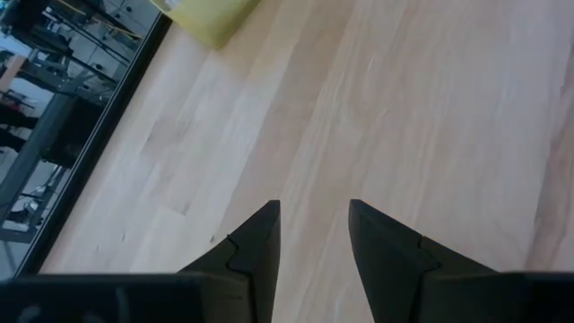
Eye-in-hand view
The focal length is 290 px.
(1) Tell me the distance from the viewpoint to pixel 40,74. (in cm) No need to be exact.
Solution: 213 cm
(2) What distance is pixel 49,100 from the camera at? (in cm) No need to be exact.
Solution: 223 cm
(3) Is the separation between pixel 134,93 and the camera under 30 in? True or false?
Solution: True
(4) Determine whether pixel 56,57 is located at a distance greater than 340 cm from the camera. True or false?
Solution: False
